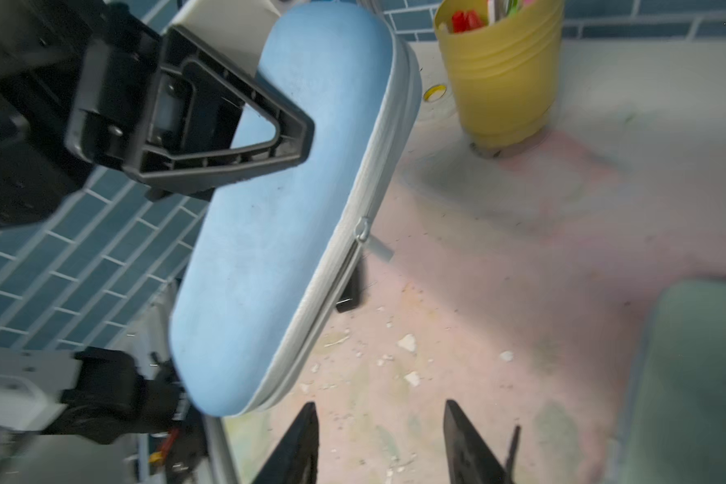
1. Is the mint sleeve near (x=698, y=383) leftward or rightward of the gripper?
I'm going with right.
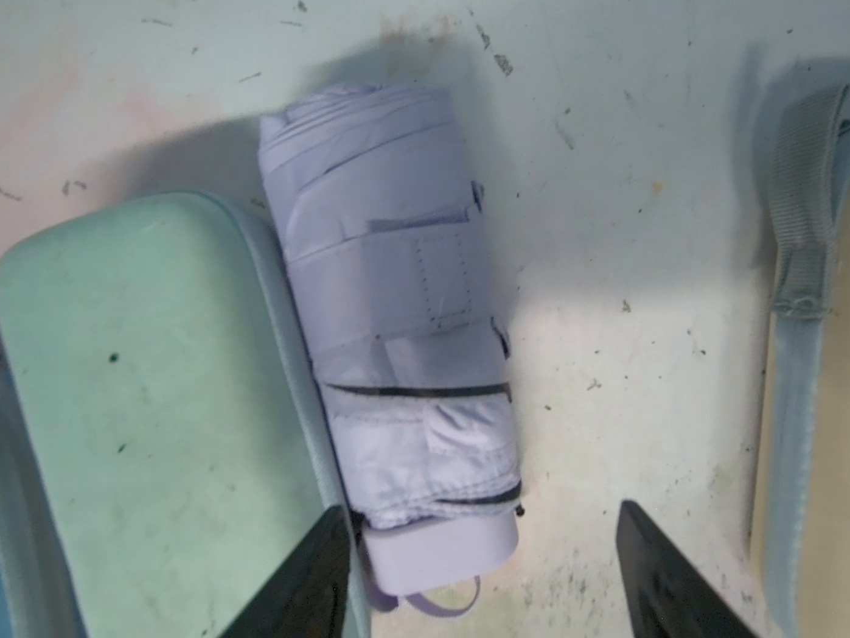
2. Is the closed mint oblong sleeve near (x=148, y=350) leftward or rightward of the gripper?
I'm going with left.
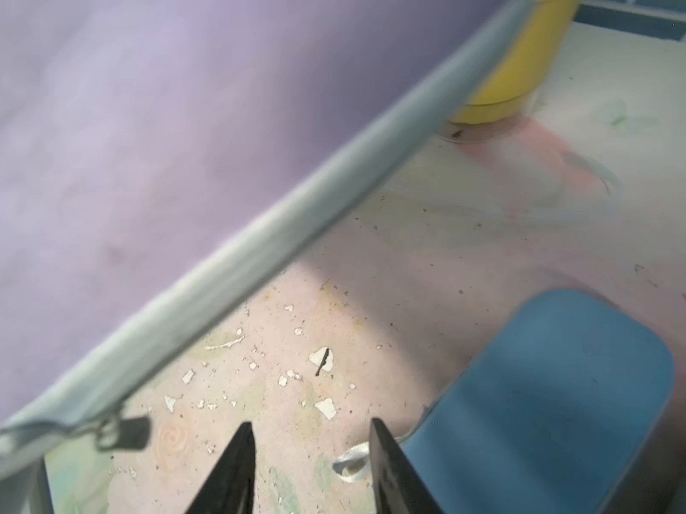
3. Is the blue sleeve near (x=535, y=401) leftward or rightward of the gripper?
I'm going with right.
